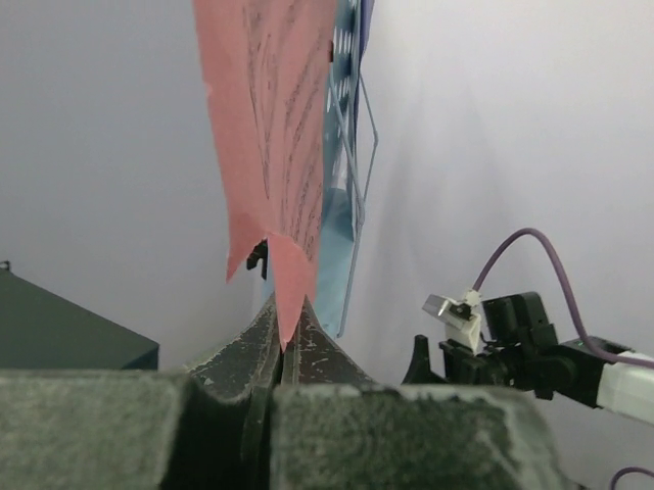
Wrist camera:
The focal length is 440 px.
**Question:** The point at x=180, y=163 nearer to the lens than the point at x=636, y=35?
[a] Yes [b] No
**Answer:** [b]

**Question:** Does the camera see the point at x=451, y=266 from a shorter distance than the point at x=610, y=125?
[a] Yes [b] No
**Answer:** [b]

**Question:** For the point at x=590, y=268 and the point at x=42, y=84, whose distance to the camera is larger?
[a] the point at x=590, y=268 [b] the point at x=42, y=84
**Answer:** [a]

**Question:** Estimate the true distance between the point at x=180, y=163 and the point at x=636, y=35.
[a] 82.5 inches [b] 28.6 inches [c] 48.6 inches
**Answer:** [b]

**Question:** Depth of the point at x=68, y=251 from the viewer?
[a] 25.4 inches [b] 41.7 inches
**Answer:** [a]

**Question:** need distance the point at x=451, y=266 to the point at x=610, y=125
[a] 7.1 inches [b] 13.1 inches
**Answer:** [b]

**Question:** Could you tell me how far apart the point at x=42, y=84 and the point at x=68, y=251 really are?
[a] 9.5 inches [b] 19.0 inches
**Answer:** [a]

